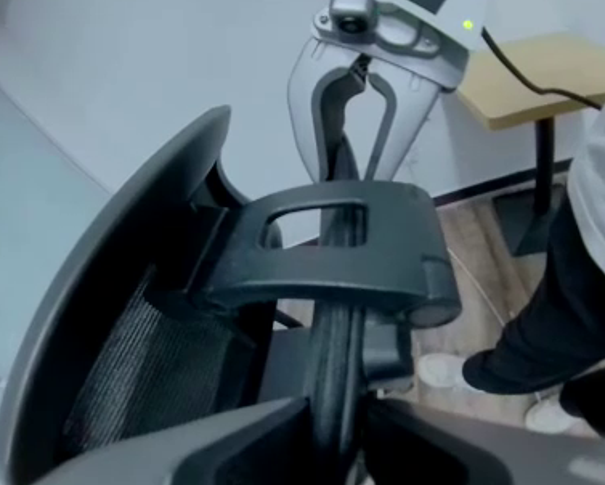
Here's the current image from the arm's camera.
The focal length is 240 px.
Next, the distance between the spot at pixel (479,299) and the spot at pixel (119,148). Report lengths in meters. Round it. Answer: The distance is about 2.24 meters.
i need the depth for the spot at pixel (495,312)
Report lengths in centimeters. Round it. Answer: I'd estimate 87 centimeters.
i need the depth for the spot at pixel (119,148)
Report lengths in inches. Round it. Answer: I'd say 54 inches.
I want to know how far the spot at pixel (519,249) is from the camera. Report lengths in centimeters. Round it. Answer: Maybe 94 centimeters.
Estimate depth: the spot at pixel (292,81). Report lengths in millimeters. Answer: 170 millimeters from the camera.
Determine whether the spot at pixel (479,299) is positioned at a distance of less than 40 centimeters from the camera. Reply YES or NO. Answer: NO
